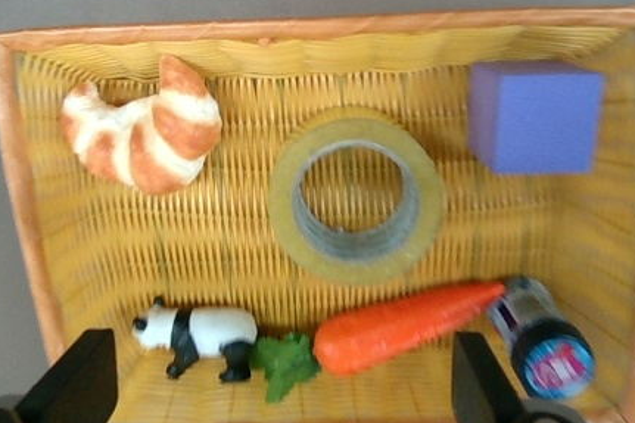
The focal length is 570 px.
Input: Seen from the wrist camera, is moving the tape toward the basket at (106, 246) a move to the right or to the left?
Output: Left.
Input: Please say whether the tape is too wide for gripper fingers that open to 30 cm. Reply YES or NO.
Output: NO.
